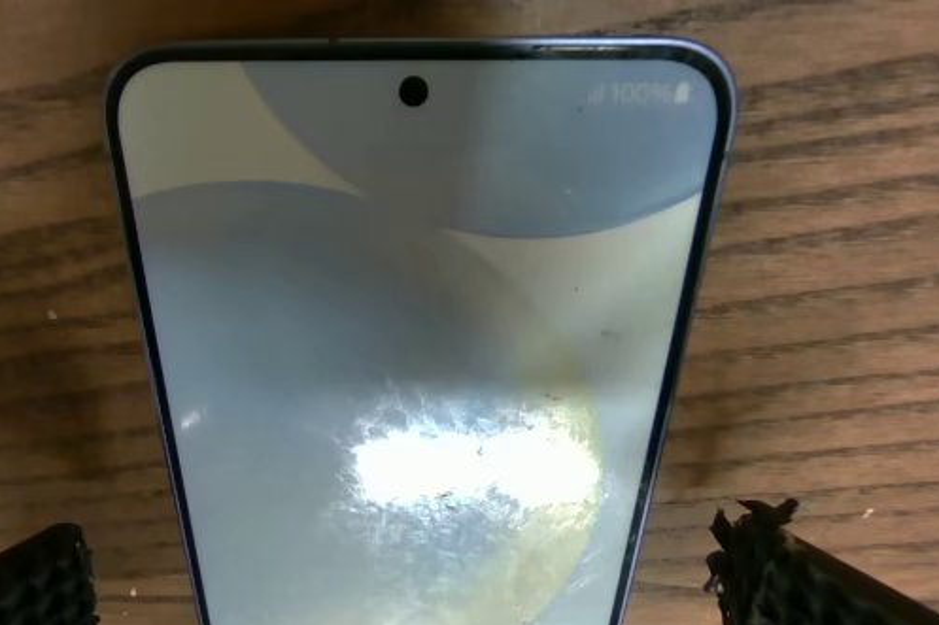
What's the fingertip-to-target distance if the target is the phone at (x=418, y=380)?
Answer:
1.2 inches
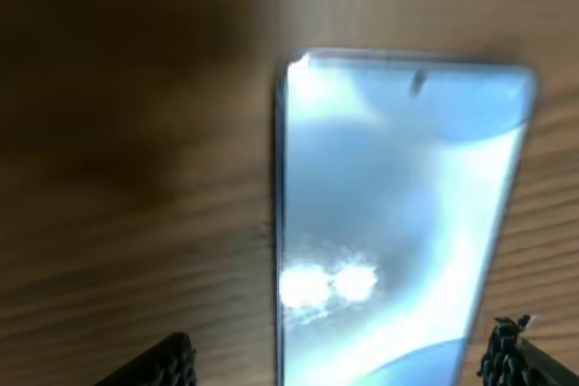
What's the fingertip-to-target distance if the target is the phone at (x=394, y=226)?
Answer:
2.1 inches
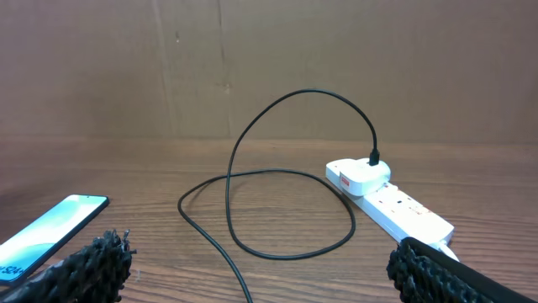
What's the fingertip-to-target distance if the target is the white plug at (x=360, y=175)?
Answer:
12.4 inches
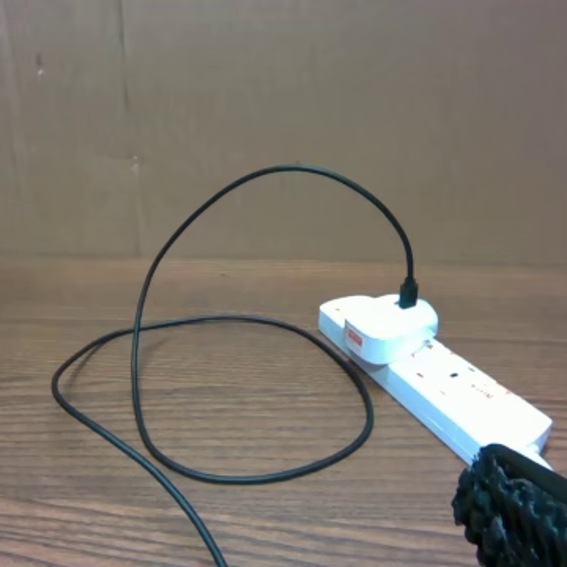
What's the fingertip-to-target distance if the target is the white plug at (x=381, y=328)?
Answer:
12.3 inches
